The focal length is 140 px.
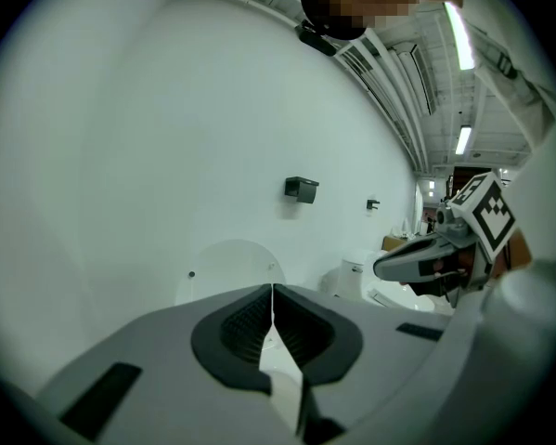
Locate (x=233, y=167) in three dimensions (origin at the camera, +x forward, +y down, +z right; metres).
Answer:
(0.618, -0.262, -0.212)

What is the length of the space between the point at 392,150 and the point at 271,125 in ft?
7.80

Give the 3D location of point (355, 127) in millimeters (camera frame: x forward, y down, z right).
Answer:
(1138, -943, 796)

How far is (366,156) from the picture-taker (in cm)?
128.9

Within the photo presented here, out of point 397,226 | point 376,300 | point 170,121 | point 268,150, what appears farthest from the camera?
point 397,226

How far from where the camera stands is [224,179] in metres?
0.60

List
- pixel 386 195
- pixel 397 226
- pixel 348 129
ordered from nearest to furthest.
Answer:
pixel 348 129, pixel 386 195, pixel 397 226

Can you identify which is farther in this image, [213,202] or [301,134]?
[301,134]

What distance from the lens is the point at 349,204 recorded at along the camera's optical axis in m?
1.20

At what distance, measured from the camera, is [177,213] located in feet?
1.71

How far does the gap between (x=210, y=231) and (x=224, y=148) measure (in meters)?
0.40

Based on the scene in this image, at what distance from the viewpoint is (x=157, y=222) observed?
0.48m

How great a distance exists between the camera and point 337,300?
75mm

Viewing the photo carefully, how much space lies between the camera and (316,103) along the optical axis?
0.83 m

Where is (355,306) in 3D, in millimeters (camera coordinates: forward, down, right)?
(66, 47, 43)

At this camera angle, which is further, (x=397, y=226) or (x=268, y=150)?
(x=397, y=226)

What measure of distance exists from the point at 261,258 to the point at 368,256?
882 mm

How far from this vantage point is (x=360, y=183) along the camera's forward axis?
4.164 feet

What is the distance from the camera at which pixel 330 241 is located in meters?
1.12

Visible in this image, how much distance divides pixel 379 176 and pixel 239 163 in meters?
1.78

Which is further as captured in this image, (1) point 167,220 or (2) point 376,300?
(2) point 376,300

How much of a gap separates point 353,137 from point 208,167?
1.30 meters

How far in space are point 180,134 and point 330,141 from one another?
39.32 inches
